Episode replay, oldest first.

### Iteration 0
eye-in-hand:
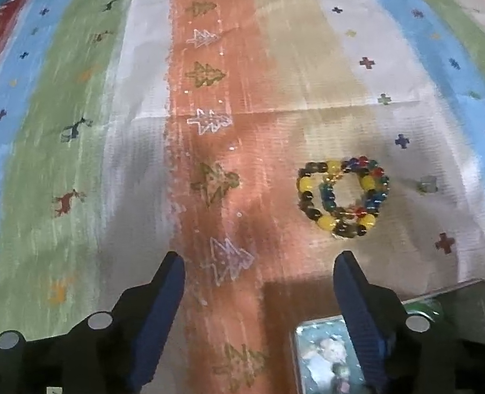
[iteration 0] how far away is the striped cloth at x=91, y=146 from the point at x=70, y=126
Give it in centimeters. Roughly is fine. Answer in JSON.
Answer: {"value_cm": 4}

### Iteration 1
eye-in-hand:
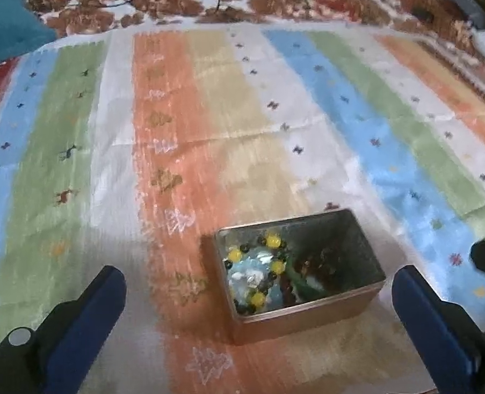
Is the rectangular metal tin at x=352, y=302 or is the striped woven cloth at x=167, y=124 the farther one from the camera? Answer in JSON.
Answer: {"value": "striped woven cloth"}
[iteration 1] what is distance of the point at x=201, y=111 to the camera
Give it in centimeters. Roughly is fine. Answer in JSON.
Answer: {"value_cm": 52}
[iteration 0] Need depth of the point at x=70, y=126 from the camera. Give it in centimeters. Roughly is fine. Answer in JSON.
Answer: {"value_cm": 31}
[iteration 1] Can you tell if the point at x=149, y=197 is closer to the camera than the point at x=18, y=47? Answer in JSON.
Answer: {"value": true}
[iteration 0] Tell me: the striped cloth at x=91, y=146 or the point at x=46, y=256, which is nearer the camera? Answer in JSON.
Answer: {"value": "point at x=46, y=256"}
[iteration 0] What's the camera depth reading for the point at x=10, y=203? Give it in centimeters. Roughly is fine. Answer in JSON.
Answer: {"value_cm": 27}
